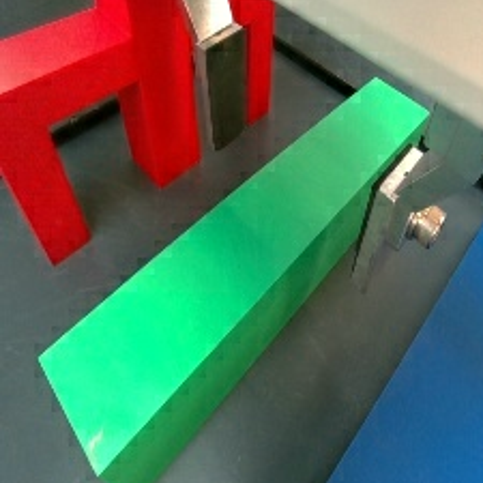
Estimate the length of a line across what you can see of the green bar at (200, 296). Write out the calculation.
Real size ≈ 19.7 cm
Edge pixels: (79, 441), (381, 81)
Size in the image = √((381 - 79)² + (441 - 81)²) = 470 px
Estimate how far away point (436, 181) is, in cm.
9.8
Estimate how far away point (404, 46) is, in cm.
6.1
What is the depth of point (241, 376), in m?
0.143
